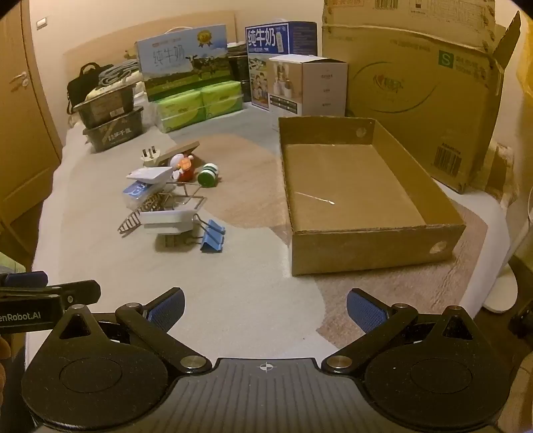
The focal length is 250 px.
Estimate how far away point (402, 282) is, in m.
0.25
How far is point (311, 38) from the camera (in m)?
0.48
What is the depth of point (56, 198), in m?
0.45
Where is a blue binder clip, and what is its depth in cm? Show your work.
Pixel: (212, 242)
Edges: (211, 252), (214, 221)
Apparent size = √((214 − 211)² + (252 − 221)²) = 31 px
True size ≈ 4.1 cm
Depth = focal length × true size ÷ apparent size = 250 × 4.1 ÷ 31 = 33.1 cm
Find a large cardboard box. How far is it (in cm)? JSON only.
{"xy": [365, 206], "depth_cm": 34.9}
